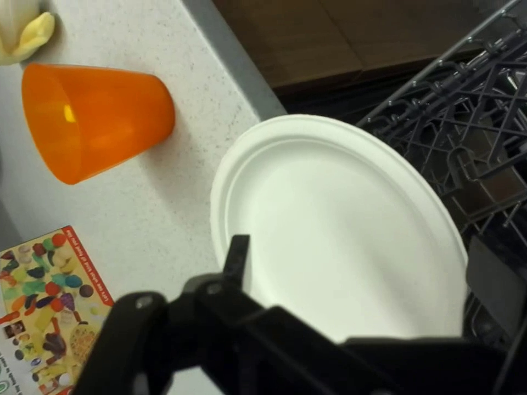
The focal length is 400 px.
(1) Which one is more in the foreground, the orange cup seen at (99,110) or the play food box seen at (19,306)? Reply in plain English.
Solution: Between the orange cup seen at (99,110) and the play food box seen at (19,306), the lens is nearest to the orange cup.
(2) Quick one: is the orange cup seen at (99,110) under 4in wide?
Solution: Yes
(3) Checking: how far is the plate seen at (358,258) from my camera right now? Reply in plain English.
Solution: The camera sees the plate seen at (358,258) at a depth of 23.2cm.
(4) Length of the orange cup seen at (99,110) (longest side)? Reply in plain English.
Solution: Based on the photo, the length of the orange cup seen at (99,110) is estimated at 9.7cm.
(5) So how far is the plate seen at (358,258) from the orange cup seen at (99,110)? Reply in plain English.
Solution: In the real scene, the plate seen at (358,258) and the orange cup seen at (99,110) are separated by 18.1cm, point to point.
